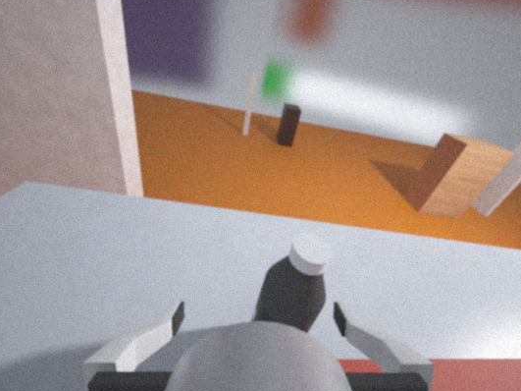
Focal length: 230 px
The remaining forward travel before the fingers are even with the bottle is four centimetres.
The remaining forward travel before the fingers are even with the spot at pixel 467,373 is twelve centimetres.
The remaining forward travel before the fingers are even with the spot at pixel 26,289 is twelve centimetres.
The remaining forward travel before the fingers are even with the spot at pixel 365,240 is thirty-one centimetres.
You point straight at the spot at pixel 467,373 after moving twenty-five centimetres right and seventeen centimetres down.
